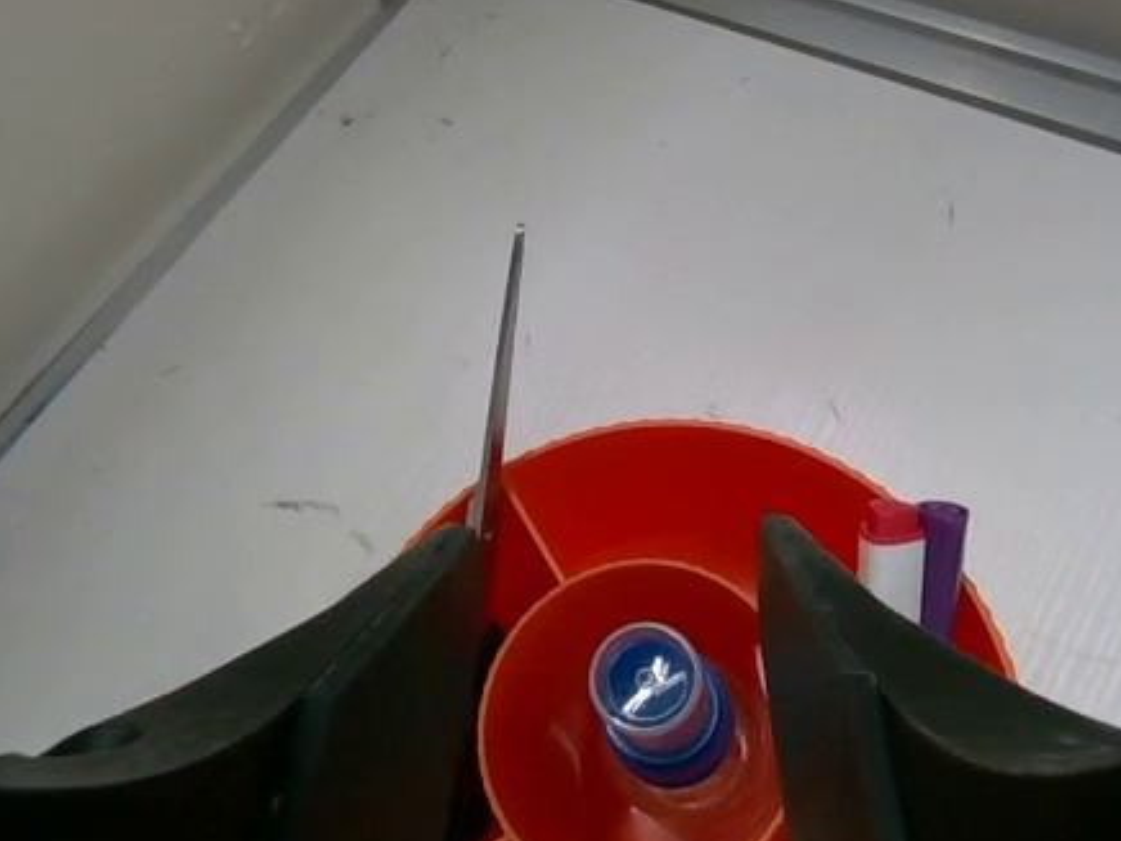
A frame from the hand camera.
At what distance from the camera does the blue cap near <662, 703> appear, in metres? 0.173 metres
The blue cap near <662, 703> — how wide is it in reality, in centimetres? 2.1 centimetres
